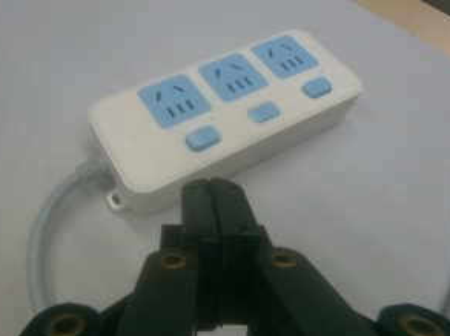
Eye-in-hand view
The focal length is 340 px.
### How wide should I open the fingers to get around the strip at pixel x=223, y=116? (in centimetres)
Approx. 7.3 cm.

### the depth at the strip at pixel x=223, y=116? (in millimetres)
Approx. 195 mm.

